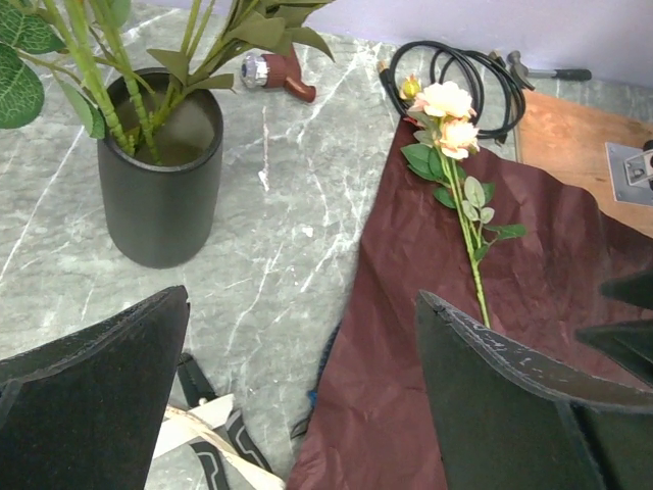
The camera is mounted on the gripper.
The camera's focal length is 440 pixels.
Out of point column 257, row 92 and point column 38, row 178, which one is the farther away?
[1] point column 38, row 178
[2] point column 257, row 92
2
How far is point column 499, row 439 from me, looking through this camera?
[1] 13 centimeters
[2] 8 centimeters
2
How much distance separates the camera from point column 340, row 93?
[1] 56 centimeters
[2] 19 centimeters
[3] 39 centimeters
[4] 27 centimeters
1
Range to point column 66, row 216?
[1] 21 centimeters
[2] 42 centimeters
2
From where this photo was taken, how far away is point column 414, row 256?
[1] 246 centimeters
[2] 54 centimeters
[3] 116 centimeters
2
